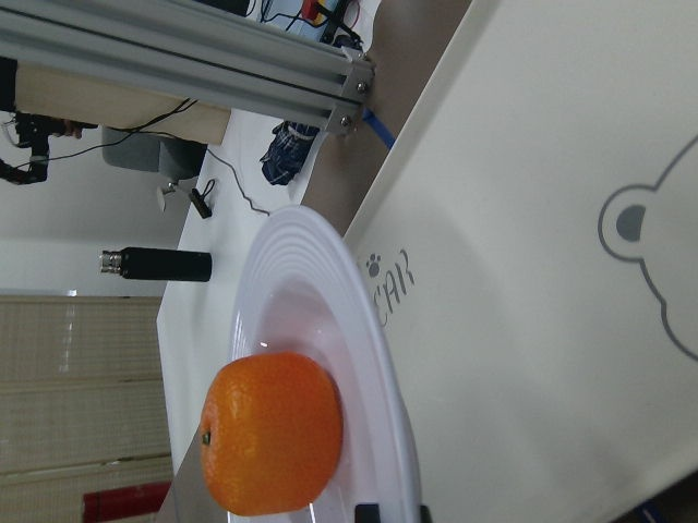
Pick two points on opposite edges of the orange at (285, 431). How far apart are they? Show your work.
Actual size: about 5.5 cm
Endpoints: (201, 439), (341, 427)
Size in the image = sqrt((341 - 201)^2 + (439 - 427)^2) = 141 px
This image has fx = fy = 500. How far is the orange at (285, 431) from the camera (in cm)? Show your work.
Distance = focal length * actual size / size in the image = 500 * 5.5 / 141 = 19.5 cm
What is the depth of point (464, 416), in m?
0.317
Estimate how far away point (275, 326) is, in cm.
23.7
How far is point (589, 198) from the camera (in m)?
0.253
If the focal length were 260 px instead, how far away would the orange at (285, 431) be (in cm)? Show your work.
Distance = focal length * actual size / size in the image = 260 * 5.5 / 141 = 10.1 cm
